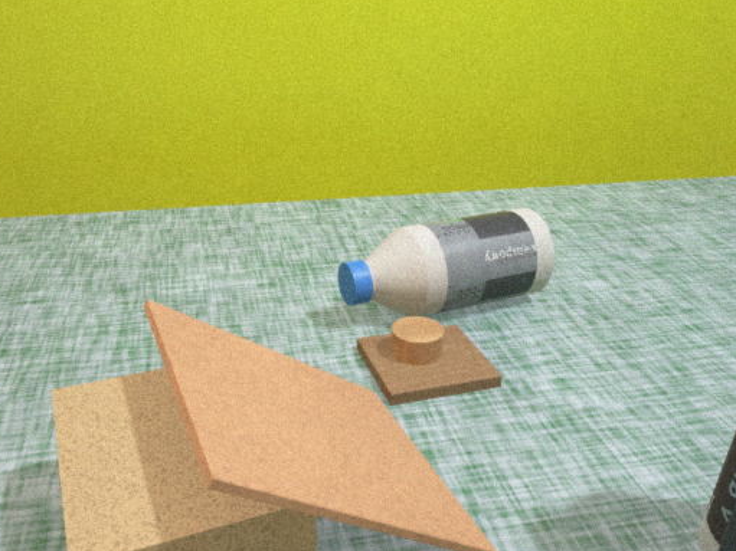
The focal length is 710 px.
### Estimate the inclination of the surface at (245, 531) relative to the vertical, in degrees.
0

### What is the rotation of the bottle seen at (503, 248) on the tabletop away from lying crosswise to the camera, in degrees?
26

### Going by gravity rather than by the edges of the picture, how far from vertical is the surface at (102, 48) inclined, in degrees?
0

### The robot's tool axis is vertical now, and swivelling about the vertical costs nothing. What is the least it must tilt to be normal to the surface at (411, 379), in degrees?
0

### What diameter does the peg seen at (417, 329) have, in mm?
33

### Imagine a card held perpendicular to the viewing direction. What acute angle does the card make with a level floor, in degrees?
64

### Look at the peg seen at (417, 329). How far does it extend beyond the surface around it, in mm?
17

